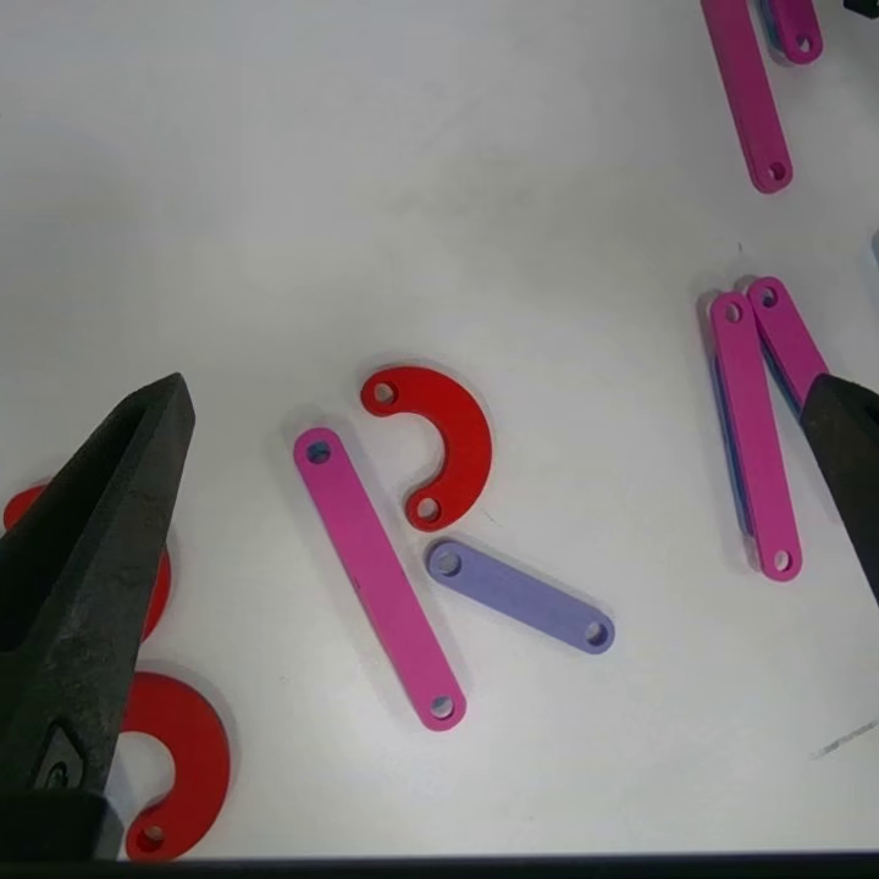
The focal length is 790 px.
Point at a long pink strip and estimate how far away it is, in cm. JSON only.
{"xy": [746, 392], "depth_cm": 34.7}
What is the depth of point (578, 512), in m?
0.340
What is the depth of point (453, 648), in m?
0.326
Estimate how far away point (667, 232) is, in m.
0.356
